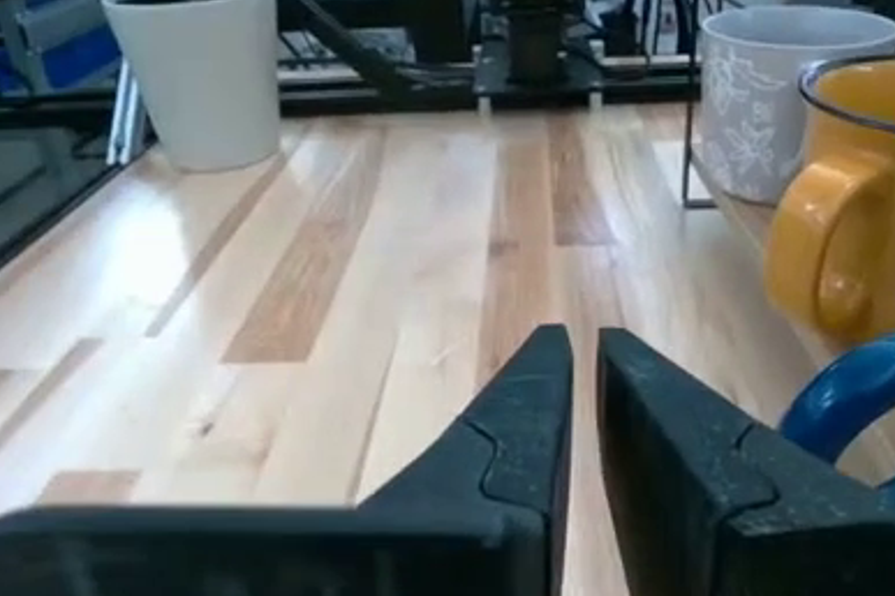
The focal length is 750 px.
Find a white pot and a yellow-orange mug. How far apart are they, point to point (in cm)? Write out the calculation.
White pot: at (197, 45), depth ≈ 59.9 cm
Yellow-orange mug: at (886, 190), depth ≈ 26.7 cm
Offset across the image ≈ 41.2 cm
Depth offset = 59.9 − 26.7 = 33.2 cm
Straight-line distance = √(offset across the image² + depth offset²) = √(41.2² + 33.2²) = 52.9 cm
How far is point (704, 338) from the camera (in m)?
0.398
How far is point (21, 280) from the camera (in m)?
0.488
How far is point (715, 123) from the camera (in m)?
0.429
